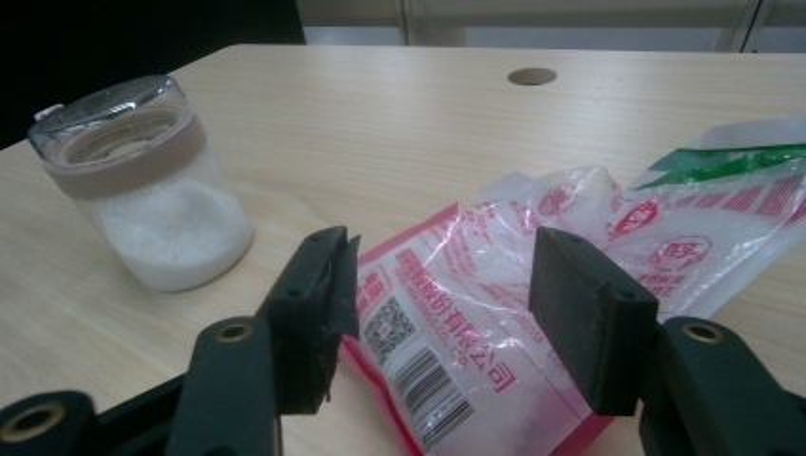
Question: How wide is the jar, for grasping purposes?
A) 7cm
B) 12cm
C) 20cm
D) 5cm
Answer: A)

Question: Looking at this picture, how long is the jar?
A) 40cm
B) 71cm
C) 22cm
D) 12cm
Answer: D)

